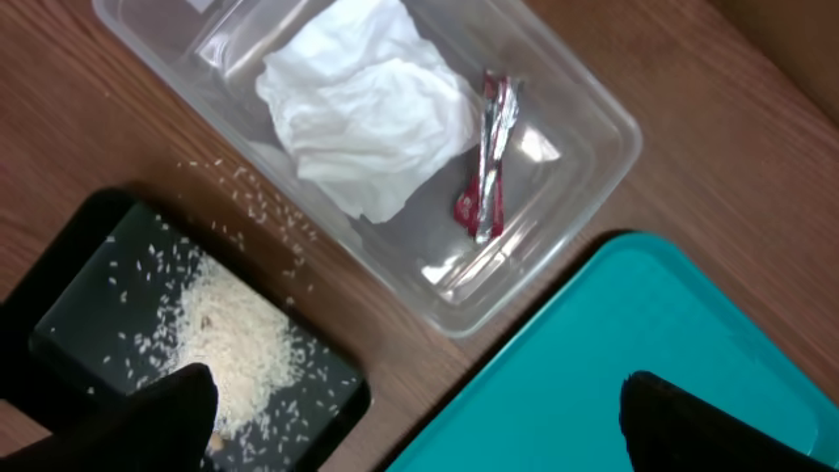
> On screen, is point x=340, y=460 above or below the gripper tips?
In the picture, point x=340, y=460 is below the gripper tips.
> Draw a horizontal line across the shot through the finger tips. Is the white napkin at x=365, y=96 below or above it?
The white napkin at x=365, y=96 appears above the finger tips in the shot.
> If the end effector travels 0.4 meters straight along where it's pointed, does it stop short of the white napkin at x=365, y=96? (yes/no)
No.
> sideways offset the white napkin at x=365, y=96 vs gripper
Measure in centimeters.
From here, 4.4 centimeters to the left.
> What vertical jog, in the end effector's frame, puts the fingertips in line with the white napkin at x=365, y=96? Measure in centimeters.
You'd move 2.6 centimeters up.
